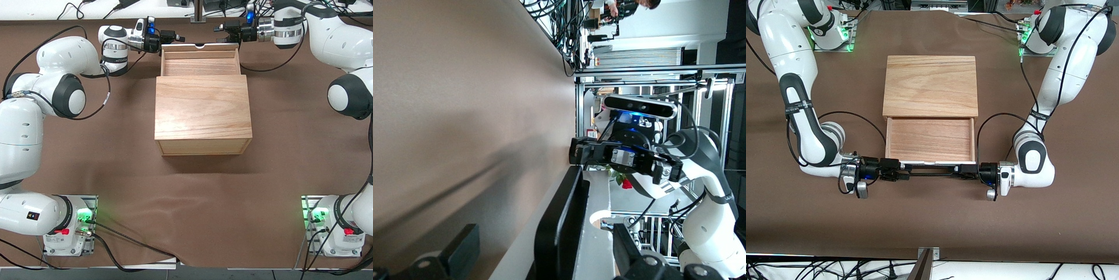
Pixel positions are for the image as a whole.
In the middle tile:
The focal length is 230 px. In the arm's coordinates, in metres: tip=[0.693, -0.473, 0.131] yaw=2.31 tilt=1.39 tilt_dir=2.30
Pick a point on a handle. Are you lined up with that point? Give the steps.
Handle: at (560, 224)
Going straight down, the gripper lands at: (390, 216)
Offset right in the image ≈ -0.019 m (measured parallel to the ground, though from here the point appears right of the landing spot)
Offset up in the image ≈ 0.012 m (measured parallel to the ground, though from here the point appears below the landing spot)
Image right, in the arm's axes = (cos(yaw), sin(yaw)) = (cos(2.31), sin(2.31)) = (-0.674, 0.739)
Image up, in the arm's axes = (-sin(yaw), cos(yaw)) = (-0.739, -0.674)
Move = offset right × image right + offset up × image up = -0.019 × (-0.674, 0.739) + 0.012 × (-0.739, -0.674) = (0.004, -0.022) m
New position = tip + move = (0.693, -0.473) + (0.004, -0.022) = (0.697, -0.495) m
Distance to move = √(0.004² + (-0.022)²) = 0.022 m
Lined up (within 0.02 m)? 0.022 ≥ 0.02, so no
